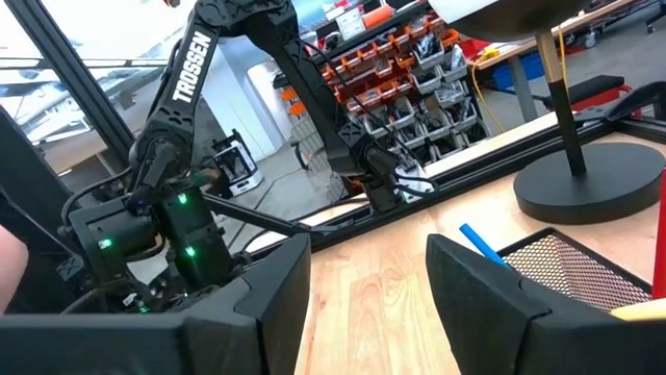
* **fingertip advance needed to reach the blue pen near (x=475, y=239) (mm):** 112
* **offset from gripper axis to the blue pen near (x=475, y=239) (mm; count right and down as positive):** +88, +60
